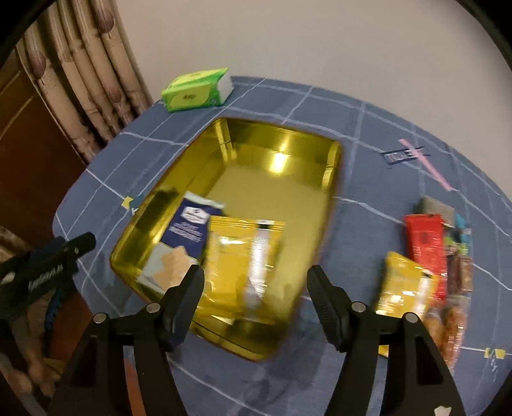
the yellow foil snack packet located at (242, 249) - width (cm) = 6.2
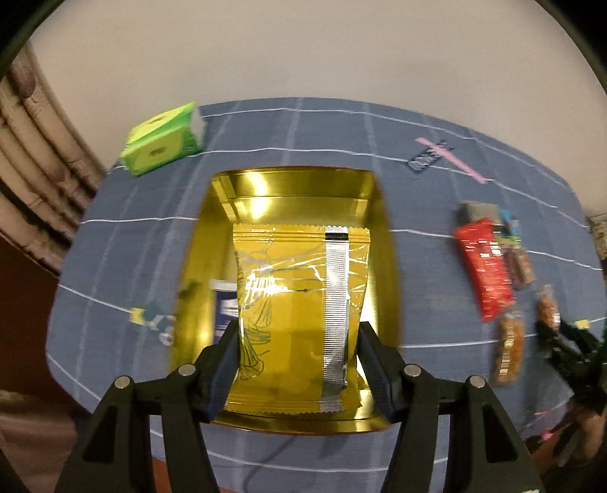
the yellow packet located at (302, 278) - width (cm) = 5.5
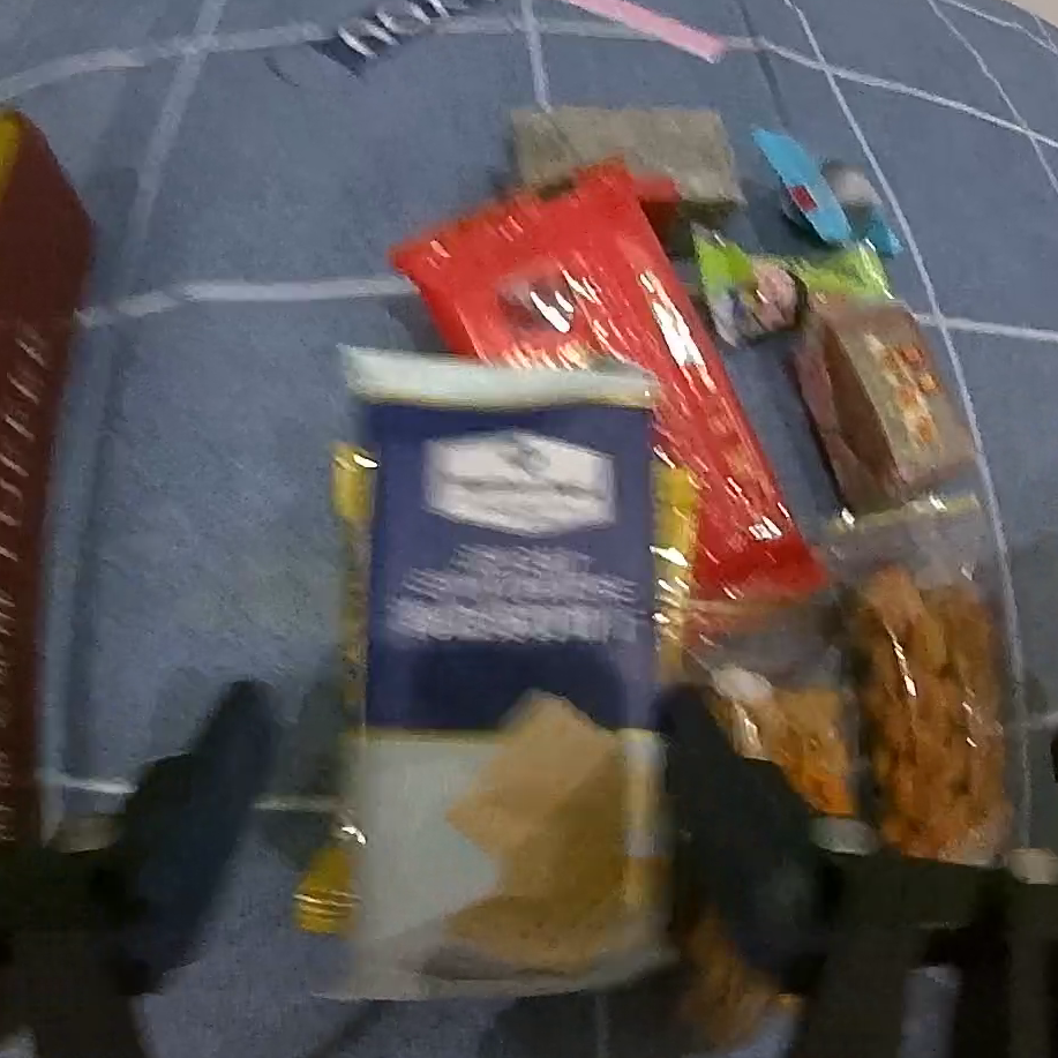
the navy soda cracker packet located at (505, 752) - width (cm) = 4.8
